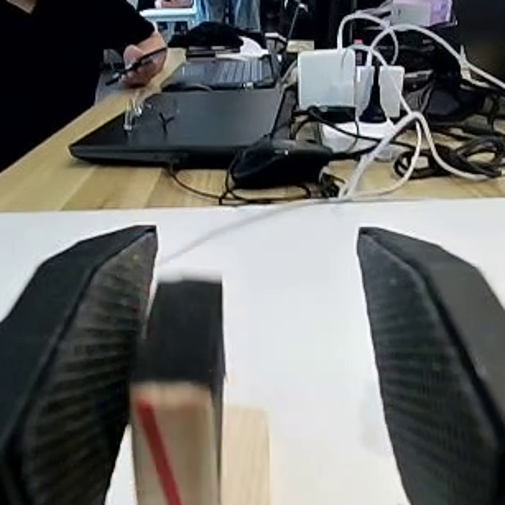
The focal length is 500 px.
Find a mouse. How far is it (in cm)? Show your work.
Pixel: (273, 163)
Edge pixels: (232, 163), (328, 163)
Apparent span = 328 - 232 = 96 px
Physical span: about 10.1 cm
Depth = focal length * physical span / apparent span = 500 * 10.1 / 96 = 52.6 cm
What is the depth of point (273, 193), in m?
0.501
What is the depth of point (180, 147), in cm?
57.9
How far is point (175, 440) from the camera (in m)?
0.068
